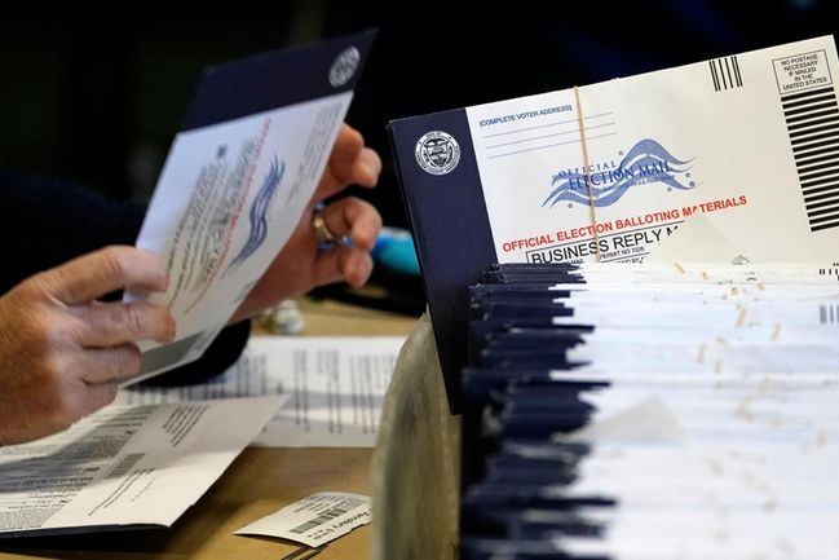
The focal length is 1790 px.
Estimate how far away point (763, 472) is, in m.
0.711
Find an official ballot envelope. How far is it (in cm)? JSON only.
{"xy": [637, 176], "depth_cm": 85.4}
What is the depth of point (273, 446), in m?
1.043
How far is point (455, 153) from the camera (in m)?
0.833
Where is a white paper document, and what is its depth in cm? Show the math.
Position in the image: (241, 184)
Edge pixels: (135, 380), (316, 44)
Size in the image = √((316 − 135)² + (380 − 44)²) = 382 px
True size ≈ 20.9 cm
Depth = focal length × true size ÷ size in the image = 1790 × 20.9 ÷ 382 = 97.9 cm
